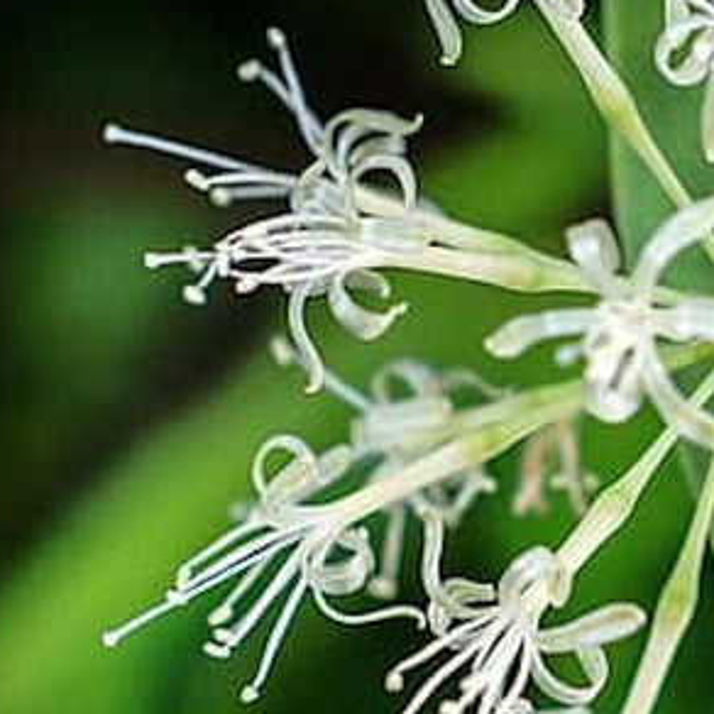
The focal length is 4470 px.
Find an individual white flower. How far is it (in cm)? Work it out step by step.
Position in the image: (333, 218)
Edges: (103, 135), (548, 287)
Span in pixels = √((548 − 103)² + (287 − 135)²) = 470 px
Physical span ≈ 1.4 cm
Depth = focal length × physical span ÷ span in pixels = 4470 × 1.4 ÷ 470 = 13.3 cm
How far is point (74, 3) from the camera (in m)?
0.223
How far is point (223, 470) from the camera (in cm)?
17.5
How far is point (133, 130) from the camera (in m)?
0.213
